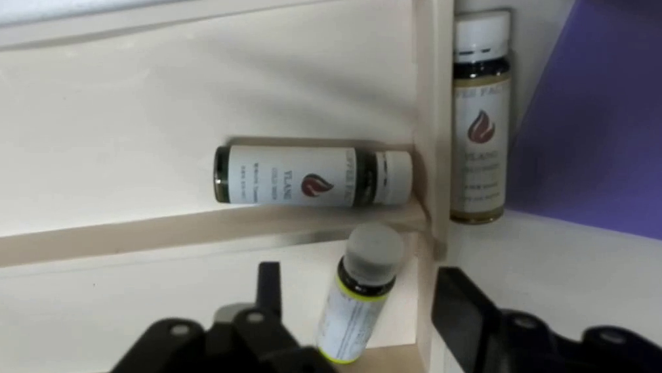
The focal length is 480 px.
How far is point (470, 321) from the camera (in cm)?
13.9
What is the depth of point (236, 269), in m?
0.232
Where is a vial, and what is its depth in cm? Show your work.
Position in the image: (482, 28)
Opposite edges: (454, 116), (508, 117)
Span in pixels = sqrt((508 - 454)^2 + (117 - 116)^2) = 54 px
True span: about 2.0 cm
Depth = focal length * true span / span in pixels = 480 * 2.0 / 54 = 17.8 cm
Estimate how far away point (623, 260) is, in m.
0.225
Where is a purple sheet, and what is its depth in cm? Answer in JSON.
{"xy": [601, 146], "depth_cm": 19.9}
